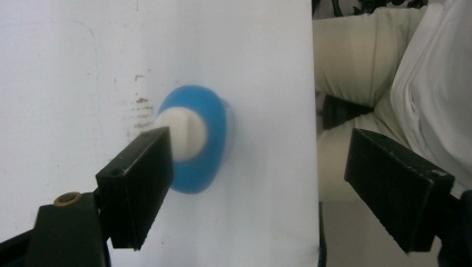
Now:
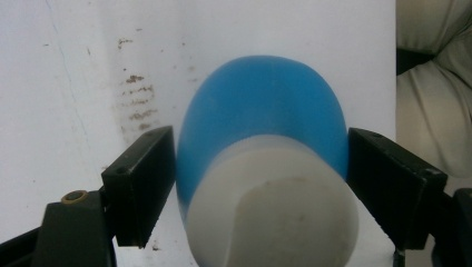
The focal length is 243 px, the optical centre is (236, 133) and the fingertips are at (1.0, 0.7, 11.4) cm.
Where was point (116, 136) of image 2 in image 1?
[122, 138]
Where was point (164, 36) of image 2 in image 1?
[165, 75]
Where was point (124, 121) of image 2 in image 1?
[130, 128]
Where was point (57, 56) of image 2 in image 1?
[94, 81]
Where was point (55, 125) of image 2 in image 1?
[81, 126]
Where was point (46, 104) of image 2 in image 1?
[79, 111]
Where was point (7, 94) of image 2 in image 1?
[54, 102]
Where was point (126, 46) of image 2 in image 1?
[139, 79]
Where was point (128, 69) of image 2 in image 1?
[138, 94]
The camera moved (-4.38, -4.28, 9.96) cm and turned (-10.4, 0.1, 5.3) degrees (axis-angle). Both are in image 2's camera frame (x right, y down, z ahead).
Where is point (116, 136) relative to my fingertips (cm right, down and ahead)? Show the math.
Same point in image 1: (122, 138)
Lens distortion: small
Without the rotation = (122, 138) rotated by (10.4, -0.1, -5.3) degrees = (119, 104)
Disparity in y = 104 − 136 = -32 px
Pixels from centre = 104 − 133 = -29 px
Depth = (focal length × move down − pixels from centre × move ahead) / disparity = (243 × (-4.28) − (-29) × 9.96) / (-32) = (-1040.04 − (-288.84)) / (-32) = -751.2 / (-32) = 23.5 cm
Right of the camera = (x − centre x) × depth / focal length = (116 − 236) × 23.5 / 243 = -11.6 cm
Down from the camera = (y − centre y) × depth / focal length = (136 − 133) × 23.5 / 243 = 0.3 cm
From the fingertips = (right, down, depth) − fingertips = (-11.6, 0.3, 23.5) − (1.0, 0.7, 11.4) = (-12.6, -0.4, 12.1) cm
Between the fingers? no
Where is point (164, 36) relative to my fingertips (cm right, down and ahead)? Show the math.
Same point in image 1: (165, 75)
Lens distortion: small
Without the rotation = (165, 75) rotated by (10.4, -0.1, -5.3) degrees = (153, 33)
Disparity in x = 153 − 164 = -11 px
Pixels from centre = 153 − 236 = -83 px
Depth = (focal length × move right − pixels from centre × move ahead) / disparity = (243 × (-4.38) − (-83) × 9.96) / (-11) = (-1064.34 − (-826.68)) / (-11) = -237.66 / (-11) = 21.6 cm
Right of the camera = (x − centre x) × depth / focal length = (164 − 236) × 21.6 / 243 = -6.4 cm
Down from the camera = (y − centre y) × depth / focal length = (36 − 133) × 21.6 / 243 = -8.6 cm
From the fingertips = (right, down, depth) − fingertips = (-6.4, -8.6, 21.6) − (1.0, 0.7, 11.4) = (-7.4, -9.3, 10.2) cm
Between the fingers? no
